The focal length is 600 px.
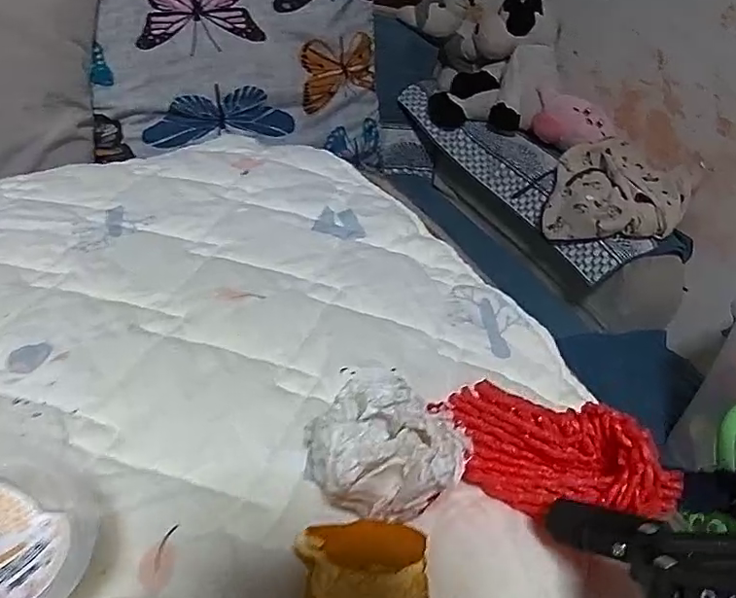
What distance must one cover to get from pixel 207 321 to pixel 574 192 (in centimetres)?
86.2

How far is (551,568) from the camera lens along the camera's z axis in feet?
0.736

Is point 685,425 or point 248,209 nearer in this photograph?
point 248,209

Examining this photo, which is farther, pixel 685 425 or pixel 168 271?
pixel 685 425

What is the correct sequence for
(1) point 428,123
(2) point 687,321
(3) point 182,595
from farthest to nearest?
(1) point 428,123 > (2) point 687,321 > (3) point 182,595

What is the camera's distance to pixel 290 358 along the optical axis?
285 mm

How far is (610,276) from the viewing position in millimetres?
959

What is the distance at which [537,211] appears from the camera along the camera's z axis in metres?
1.076

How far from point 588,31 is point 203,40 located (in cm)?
79.5

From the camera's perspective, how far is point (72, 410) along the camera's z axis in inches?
8.86

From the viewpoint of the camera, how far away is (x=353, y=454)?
18.8cm

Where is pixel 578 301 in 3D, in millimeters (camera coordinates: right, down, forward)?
(379, -12, 1041)

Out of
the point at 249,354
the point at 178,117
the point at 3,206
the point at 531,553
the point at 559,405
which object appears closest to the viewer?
the point at 531,553

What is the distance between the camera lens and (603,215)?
947mm

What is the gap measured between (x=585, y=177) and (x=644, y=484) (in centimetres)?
89.0

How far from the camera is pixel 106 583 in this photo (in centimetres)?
16.9

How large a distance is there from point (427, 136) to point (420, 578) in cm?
120.0

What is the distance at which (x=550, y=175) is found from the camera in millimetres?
1079

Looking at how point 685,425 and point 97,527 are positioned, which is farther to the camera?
point 685,425

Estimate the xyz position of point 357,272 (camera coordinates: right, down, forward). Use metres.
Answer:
(-0.006, -0.016, 0.364)

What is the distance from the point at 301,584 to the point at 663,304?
40.50 inches

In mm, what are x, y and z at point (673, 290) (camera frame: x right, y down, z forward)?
(574, -51, 1028)

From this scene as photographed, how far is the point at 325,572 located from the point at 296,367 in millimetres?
116
